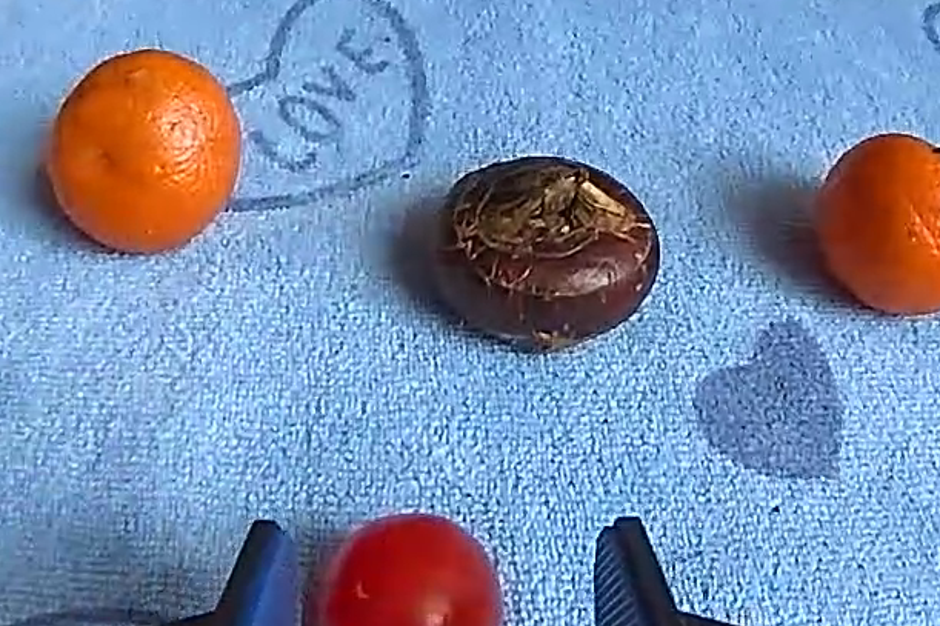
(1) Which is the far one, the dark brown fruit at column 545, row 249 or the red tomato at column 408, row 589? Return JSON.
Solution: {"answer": "dark brown fruit"}
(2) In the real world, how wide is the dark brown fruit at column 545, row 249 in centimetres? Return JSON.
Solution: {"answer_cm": 4.0}
